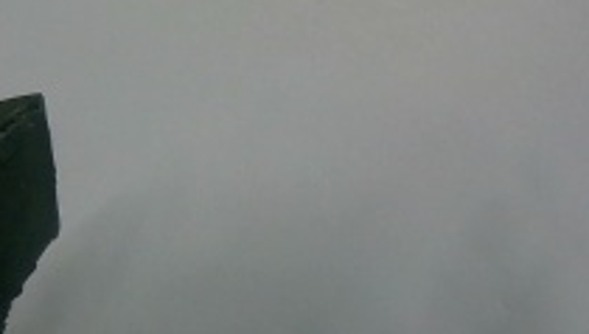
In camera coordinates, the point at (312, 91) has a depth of 190 mm.
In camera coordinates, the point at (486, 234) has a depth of 162 mm.
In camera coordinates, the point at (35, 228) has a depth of 84 mm.
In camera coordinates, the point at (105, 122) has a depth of 181 mm.
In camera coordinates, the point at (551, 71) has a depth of 198 mm.
